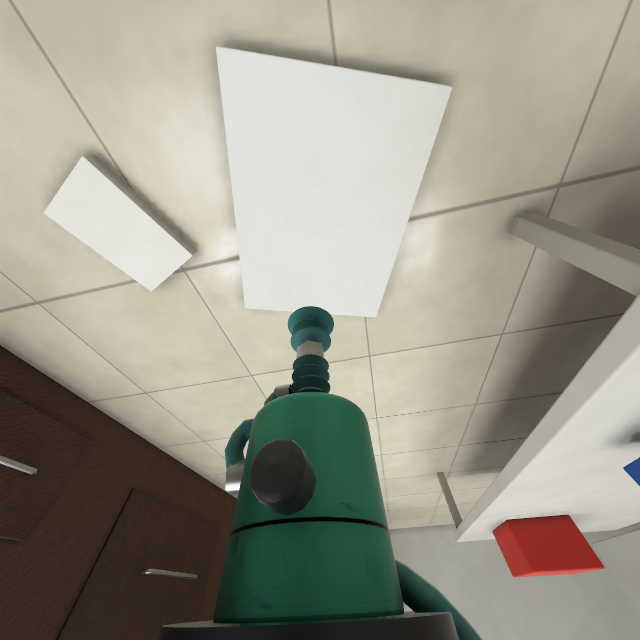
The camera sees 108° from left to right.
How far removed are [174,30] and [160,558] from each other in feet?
5.670

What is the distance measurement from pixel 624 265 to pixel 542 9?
1.254 feet

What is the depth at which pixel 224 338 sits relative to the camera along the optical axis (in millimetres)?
707

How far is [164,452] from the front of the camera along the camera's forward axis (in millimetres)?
1177

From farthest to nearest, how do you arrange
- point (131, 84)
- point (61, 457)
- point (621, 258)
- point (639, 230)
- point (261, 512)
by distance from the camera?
point (61, 457), point (639, 230), point (131, 84), point (621, 258), point (261, 512)

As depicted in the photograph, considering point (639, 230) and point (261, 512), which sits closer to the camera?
point (261, 512)

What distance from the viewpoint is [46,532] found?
0.714m

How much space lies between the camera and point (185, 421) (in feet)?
3.296

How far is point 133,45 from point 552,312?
108.7cm

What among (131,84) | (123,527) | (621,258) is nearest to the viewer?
(621,258)

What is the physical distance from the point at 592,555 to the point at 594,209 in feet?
3.982

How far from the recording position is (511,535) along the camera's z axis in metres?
0.936

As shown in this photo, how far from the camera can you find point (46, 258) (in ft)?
1.751

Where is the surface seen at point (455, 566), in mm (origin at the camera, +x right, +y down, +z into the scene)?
(1342, 2441, 2290)

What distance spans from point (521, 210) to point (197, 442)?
147.3cm

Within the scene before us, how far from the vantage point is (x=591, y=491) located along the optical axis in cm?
73.5

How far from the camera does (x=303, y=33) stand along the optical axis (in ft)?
1.104

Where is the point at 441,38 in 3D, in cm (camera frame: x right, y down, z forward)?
(18.0, -41.8, 34.3)

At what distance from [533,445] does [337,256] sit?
637 mm

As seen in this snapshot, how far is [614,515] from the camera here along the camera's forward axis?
0.974 metres

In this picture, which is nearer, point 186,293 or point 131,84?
point 131,84

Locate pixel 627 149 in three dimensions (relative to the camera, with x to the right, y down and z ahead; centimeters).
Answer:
(58.1, -32.2, 43.7)

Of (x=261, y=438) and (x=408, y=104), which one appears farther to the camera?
(x=408, y=104)
